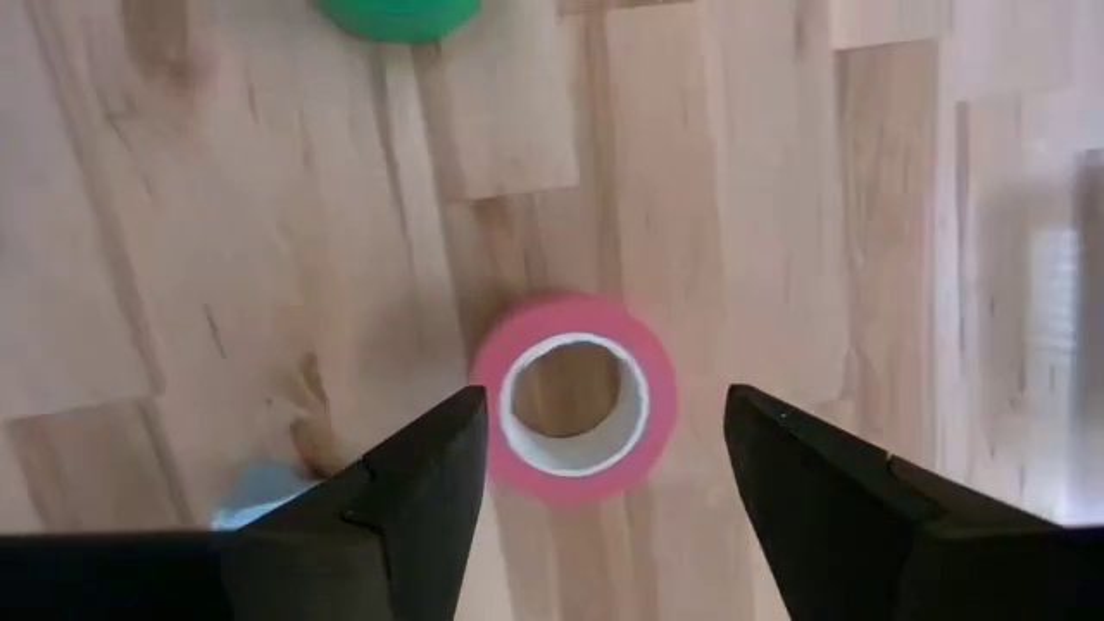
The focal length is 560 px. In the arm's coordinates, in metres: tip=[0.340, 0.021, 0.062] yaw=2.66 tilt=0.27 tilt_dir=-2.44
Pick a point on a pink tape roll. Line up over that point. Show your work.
Pink tape roll: at (573, 399)
Going straight down, the gripper lands at: (571, 341)
Gap right in the picture ~ 0.001 m
Gap up in the picture ~ -0.020 m
Picture right, in the arm's axes = (cos(yaw), sin(yaw)) = (cos(2.66), sin(2.66)) = (-0.886, 0.463)
Picture up, in the arm's axes = (-sin(yaw), cos(yaw)) = (-0.463, -0.886)
Move = gap right * picture right + gap up * picture up = 0.001 * (-0.886, 0.463) + (-0.020) * (-0.463, -0.886) = (0.008, 0.018) m
Goal = tip + move = (0.340, 0.021) + (0.008, 0.018) = (0.348, 0.039) m
Distance to move = sqrt(0.008**2 + 0.018**2) = 0.01970 m
Lined up already (within 0.02 m)? 0.01970 < 0.02, so yes
